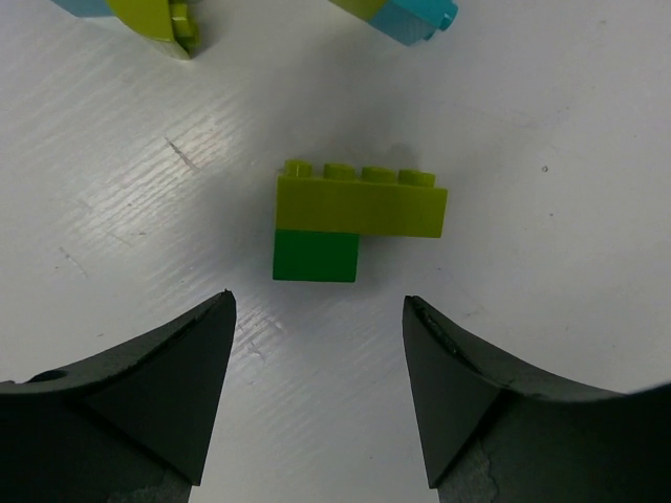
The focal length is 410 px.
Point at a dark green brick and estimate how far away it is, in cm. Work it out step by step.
Location: (325, 257)
Edges: (275, 254), (356, 259)
Apparent size = √((356 - 275)² + (259 - 254)²) = 81 px
True size ≈ 3.0 cm
Distance = focal length × true size / apparent size = 410 × 3.0 / 81 = 15.2 cm
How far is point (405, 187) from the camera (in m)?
0.150
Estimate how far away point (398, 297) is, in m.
0.196
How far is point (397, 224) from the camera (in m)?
0.153
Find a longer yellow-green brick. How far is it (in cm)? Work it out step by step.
Location: (381, 203)
Edges: (276, 194), (446, 205)
Apparent size = √((446 - 276)² + (205 - 194)²) = 170 px
True size ≈ 6.3 cm
Distance = focal length × true size / apparent size = 410 × 6.3 / 170 = 15.2 cm
